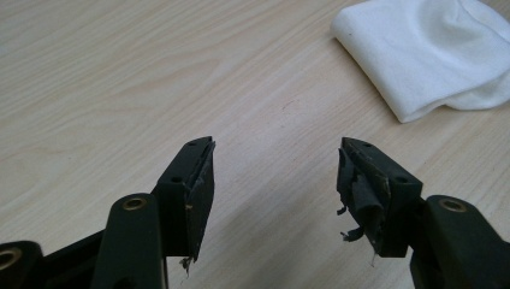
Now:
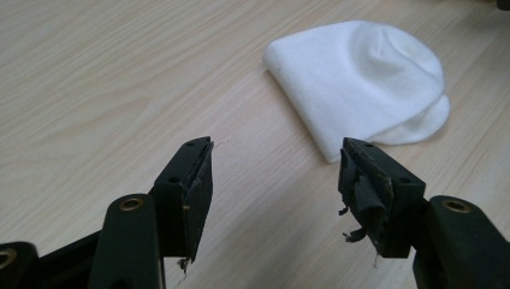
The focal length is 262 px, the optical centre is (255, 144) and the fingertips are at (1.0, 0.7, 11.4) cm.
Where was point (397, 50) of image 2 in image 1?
[473, 17]
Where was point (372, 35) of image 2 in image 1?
[446, 3]
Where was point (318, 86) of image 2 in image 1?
[391, 49]
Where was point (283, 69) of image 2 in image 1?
[355, 33]
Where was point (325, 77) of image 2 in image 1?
[396, 43]
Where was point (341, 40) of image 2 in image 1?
[410, 9]
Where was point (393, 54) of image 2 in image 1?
[470, 21]
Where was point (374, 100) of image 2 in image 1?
[447, 66]
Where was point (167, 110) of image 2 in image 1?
[236, 71]
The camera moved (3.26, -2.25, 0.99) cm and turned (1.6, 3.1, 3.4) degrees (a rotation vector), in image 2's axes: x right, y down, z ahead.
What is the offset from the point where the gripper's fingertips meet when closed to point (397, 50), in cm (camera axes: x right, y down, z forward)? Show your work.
Match in image 1: (473, 17)
Lens distortion: small
Without the rotation = (473, 17) rotated by (-1.6, -3.1, -3.4) degrees = (440, 19)
Shift in x = 440 - 397 = 43 px
Pixels from centre = 440 - 255 = 185 px
Depth = (focal length * move right - pixels from centre * move ahead) / shift = (262 * 3.26 - 185 * 0.99) / 43 = (854.12 - 183.15) / 43 = 670.97 / 43 = 15.6 cm
Right of the camera: about 8.6 cm
Down from the camera: about -5.7 cm
Offset = (right, down, depth) - fingertips = (8.6, -5.7, 15.6) - (1.0, 0.7, 11.4) = (7.6, -6.4, 4.2) cm
If I closed now, would that point be between the fingertips? no
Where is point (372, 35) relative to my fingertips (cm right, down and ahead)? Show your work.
Match in image 1: (446, 3)
Lens distortion: small
Without the rotation = (446, 3) rotated by (-1.6, -3.1, -3.4) degrees = (415, 7)
Shift in x = 415 - 372 = 43 px
Pixels from centre = 415 - 255 = 160 px
Depth = (focal length * move right - pixels from centre * move ahead) / shift = (262 * 3.26 - 160 * 0.99) / 43 = (854.12 - 158.4) / 43 = 695.72 / 43 = 16.2 cm
Right of the camera = (x - centre x) * depth / focal length = (372 - 255) * 16.2 / 262 = 7.2 cm
Down from the camera = (y - centre y) * depth / focal length = (35 - 144) * 16.2 / 262 = -6.7 cm
Offset = (right, down, depth) - fingertips = (7.2, -6.7, 16.2) - (1.0, 0.7, 11.4) = (6.2, -7.4, 4.8) cm
If I closed now, would that point be between the fingertips? no
